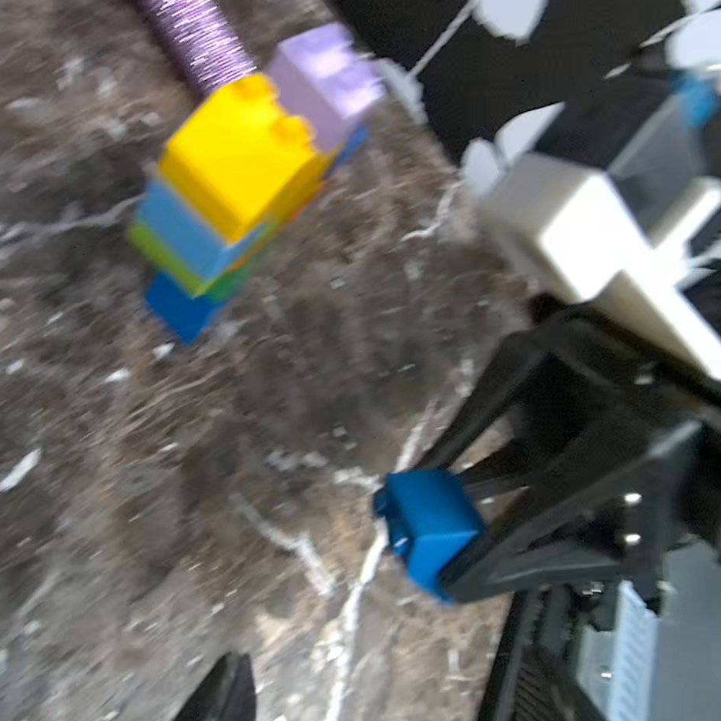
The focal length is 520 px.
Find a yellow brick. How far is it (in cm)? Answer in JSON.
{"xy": [239, 161], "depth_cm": 16.2}
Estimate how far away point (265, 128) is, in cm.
16.4
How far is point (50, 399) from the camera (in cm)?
22.7
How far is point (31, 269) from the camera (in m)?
0.25
